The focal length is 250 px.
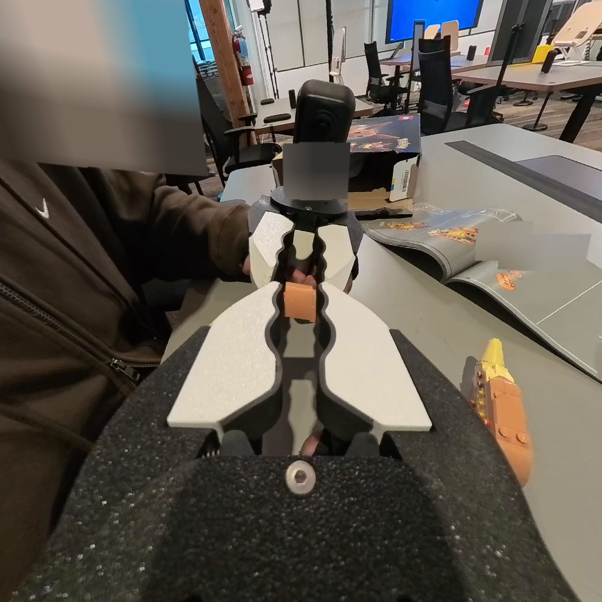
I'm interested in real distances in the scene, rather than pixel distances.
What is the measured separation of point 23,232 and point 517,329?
0.425 meters

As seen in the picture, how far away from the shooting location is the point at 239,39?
2154mm

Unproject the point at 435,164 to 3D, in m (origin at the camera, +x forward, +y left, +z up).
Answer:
(0.550, -0.292, 0.297)

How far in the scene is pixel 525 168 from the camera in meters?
0.479

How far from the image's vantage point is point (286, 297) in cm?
14.1

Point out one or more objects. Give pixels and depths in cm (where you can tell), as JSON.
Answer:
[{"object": "open instruction booklet", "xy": [488, 260]}, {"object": "set box", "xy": [384, 146], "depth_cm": 44.4}]

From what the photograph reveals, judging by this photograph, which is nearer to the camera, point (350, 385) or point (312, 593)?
point (312, 593)

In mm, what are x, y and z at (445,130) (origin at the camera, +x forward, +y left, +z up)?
(1939, -1108, 1308)

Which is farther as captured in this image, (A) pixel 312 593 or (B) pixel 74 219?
(B) pixel 74 219

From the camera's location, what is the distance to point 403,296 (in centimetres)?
29.1

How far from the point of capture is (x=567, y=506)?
15.2 centimetres

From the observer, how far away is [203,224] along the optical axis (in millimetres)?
326

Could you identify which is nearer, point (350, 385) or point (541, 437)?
point (350, 385)

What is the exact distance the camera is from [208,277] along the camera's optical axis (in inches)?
14.30

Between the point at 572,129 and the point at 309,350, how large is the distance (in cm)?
271.6

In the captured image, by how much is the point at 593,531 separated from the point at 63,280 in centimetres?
39.9

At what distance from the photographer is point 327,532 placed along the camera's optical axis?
4.3cm

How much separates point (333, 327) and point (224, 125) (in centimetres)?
256.4
